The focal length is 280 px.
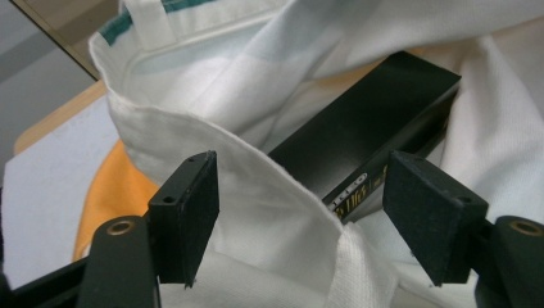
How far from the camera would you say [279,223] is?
0.495 feet

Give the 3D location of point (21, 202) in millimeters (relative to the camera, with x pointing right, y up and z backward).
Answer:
(-285, -56, -314)

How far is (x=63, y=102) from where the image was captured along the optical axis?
1.228m

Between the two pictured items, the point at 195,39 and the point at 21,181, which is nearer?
the point at 195,39

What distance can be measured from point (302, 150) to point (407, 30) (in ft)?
0.359

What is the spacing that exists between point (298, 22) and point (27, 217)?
34.0 cm

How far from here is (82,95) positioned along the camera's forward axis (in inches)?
17.82

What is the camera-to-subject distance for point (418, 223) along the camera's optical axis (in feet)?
0.266

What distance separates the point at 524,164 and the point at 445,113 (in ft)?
0.179

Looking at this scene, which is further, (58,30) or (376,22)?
(58,30)

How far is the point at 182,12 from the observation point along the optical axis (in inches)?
7.69

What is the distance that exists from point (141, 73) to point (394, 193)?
0.187 metres

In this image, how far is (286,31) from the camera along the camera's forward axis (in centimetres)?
17.6

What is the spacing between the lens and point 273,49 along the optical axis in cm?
17.6

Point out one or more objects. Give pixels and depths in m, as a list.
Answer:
- black box [365, 128]: 0.168 m

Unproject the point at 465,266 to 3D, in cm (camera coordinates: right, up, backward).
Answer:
(4.9, -2.9, -7.0)

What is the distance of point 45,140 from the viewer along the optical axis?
37.3 cm

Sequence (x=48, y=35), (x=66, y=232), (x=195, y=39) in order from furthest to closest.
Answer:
(x=48, y=35) → (x=66, y=232) → (x=195, y=39)
